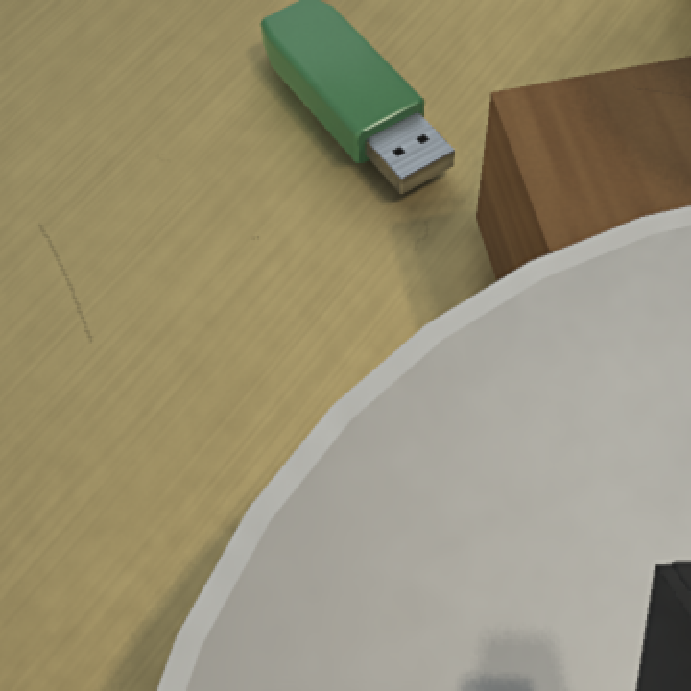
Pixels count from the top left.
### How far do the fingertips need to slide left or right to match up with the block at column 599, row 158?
Right by 5.1 cm.

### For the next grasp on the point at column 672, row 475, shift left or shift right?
Right.

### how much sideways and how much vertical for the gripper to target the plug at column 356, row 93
Right by 2.0 cm, up by 4.4 cm.

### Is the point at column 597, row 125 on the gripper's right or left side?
Right.

